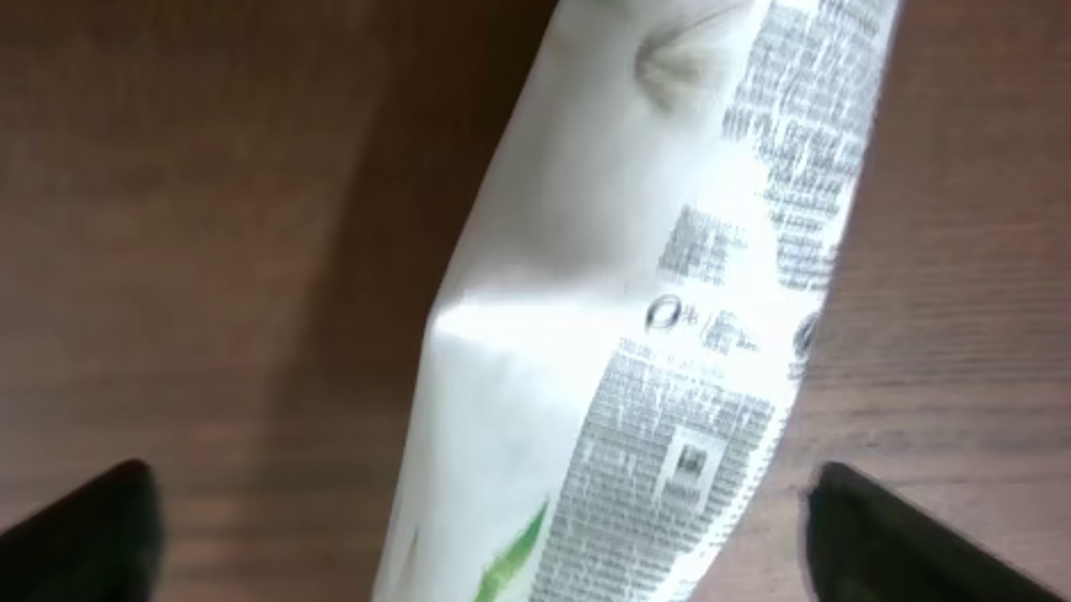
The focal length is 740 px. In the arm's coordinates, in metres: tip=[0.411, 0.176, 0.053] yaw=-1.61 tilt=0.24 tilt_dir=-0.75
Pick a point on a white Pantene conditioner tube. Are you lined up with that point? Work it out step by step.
White Pantene conditioner tube: pixel (623, 320)
Going straight down, the gripper lands at: (427, 334)
Offset right in the image ≈ 0.020 m
Offset up in the image ≈ 0.024 m
Image right, in the arm's axes = (cos(yaw), sin(yaw)) = (cos(-1.61), sin(-1.61)) = (-0.039, -0.999)
Image up, in the arm's axes = (-sin(yaw), cos(yaw)) = (0.999, -0.039)
Move = offset right × image right + offset up × image up = 0.020 × (-0.039, -0.999) + 0.024 × (0.999, -0.039) = (0.023, -0.021) m
Target = tip + move = (0.411, 0.176) + (0.023, -0.021) = (0.434, 0.155) m
Distance to move = √(0.023² + (-0.021)²) = 0.031 m
Lined up (within 0.02 m)? 0.031 ≥ 0.02, so no
